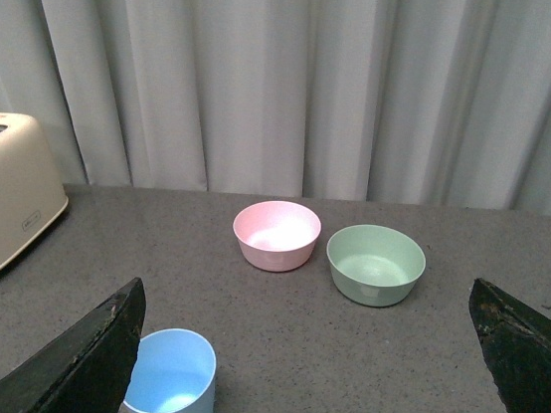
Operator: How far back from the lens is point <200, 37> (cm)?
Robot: 58.5 centimetres
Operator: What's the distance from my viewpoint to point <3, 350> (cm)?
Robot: 41.8 centimetres
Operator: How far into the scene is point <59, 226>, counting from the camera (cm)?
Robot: 61.5 centimetres
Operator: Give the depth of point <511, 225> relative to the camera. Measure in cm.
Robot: 62.7 centimetres
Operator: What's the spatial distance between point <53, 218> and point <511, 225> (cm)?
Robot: 71.8 centimetres
